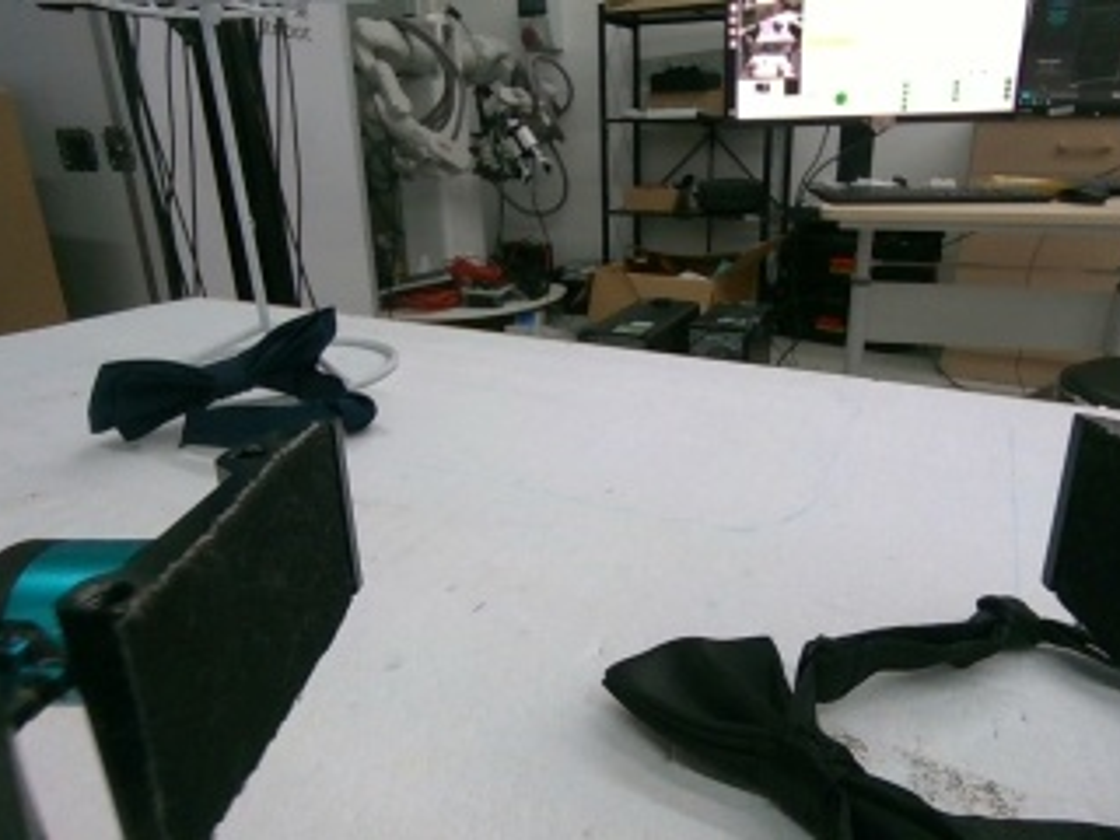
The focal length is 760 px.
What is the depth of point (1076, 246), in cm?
218.1
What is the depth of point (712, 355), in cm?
183.4
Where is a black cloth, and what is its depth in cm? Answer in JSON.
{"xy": [148, 393], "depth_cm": 35.0}
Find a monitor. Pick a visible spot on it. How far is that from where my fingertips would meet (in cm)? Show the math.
Where the fingertips would meet: at (680, 463), depth ≈ 11.2 cm
Monitor: at (838, 61), depth ≈ 160.1 cm
Forward = object depth - fingertip depth = 160.1 - 11.2 = 148.9 cm
Right of the fingertips ≈ 45.2 cm
Down from the fingertips ≈ -76.2 cm
Straight-line distance = sqrt(forward^2 + right^2 + down^2) = sqrt(148.9^2 + 45.2^2 + (-76.2)^2) = 173.3 cm
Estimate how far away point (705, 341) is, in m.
1.823
